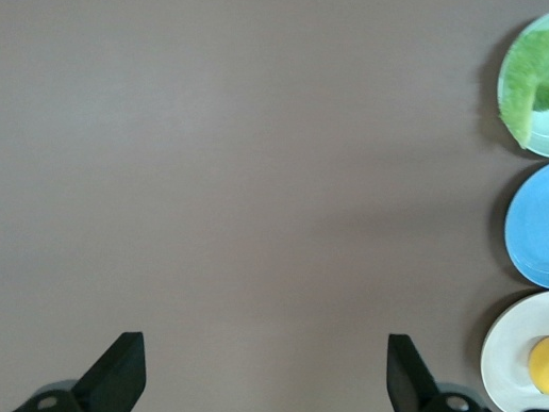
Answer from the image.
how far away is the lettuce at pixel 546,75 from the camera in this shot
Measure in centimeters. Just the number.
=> 53.0
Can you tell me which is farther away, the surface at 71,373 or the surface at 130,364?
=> surface at 71,373
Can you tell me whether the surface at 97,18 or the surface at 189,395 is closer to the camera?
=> surface at 97,18
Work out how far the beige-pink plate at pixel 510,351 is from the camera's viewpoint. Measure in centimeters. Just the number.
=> 62.7
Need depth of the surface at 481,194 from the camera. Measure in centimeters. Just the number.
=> 59.3
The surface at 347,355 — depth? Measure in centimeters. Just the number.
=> 64.5
